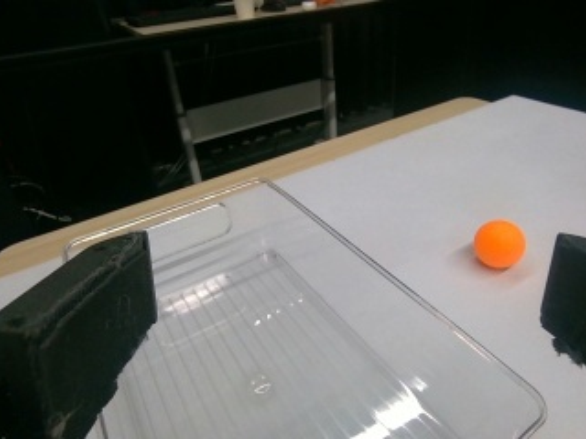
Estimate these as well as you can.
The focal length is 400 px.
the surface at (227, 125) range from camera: 6.6 ft
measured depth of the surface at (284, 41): 6.7 ft
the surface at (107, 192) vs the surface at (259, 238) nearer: the surface at (259, 238)
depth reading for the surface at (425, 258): 1.2 ft
